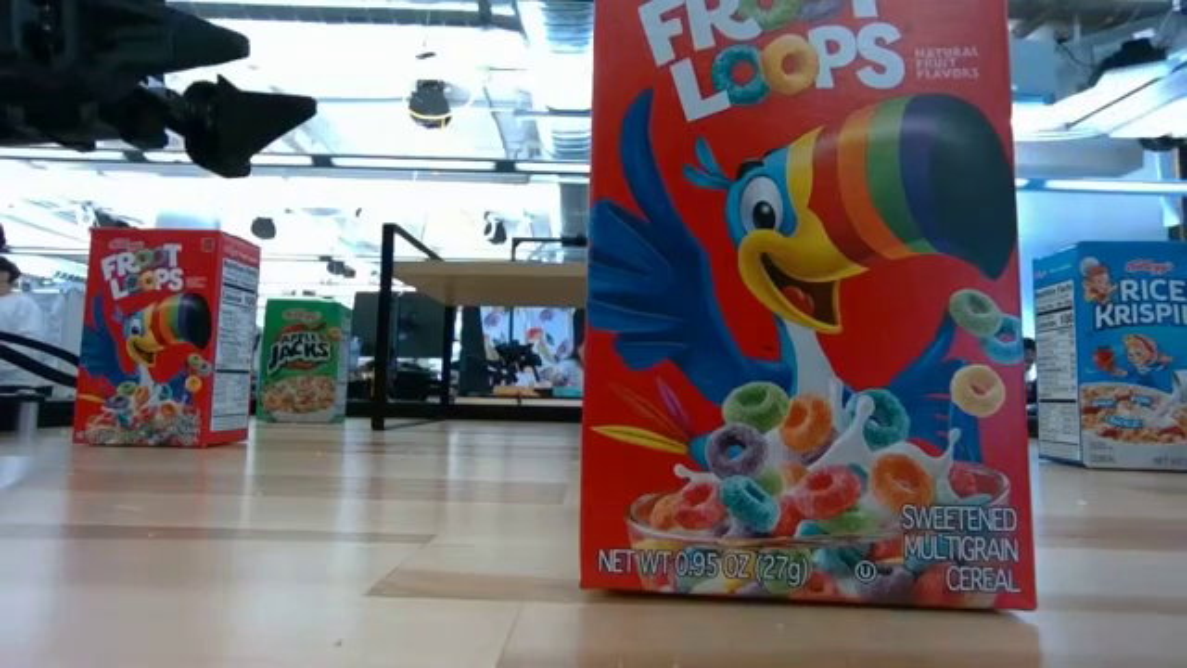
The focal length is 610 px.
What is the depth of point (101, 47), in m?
0.31
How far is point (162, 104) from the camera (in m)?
0.39
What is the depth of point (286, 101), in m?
0.41
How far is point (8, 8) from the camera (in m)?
0.28
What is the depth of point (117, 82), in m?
0.31
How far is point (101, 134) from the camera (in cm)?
36.7
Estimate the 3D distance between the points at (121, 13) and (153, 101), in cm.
9.0
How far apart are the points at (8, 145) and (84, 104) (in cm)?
7.4
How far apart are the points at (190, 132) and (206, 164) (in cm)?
2.3
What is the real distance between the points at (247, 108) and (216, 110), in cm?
2.6
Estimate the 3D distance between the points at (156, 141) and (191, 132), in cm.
2.6
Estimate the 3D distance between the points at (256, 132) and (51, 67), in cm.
12.6
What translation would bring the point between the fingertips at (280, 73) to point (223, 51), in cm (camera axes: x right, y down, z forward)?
-0.8, 0.7, -4.5
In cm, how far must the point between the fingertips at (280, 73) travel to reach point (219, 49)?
4.7
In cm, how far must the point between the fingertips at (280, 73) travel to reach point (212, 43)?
4.8
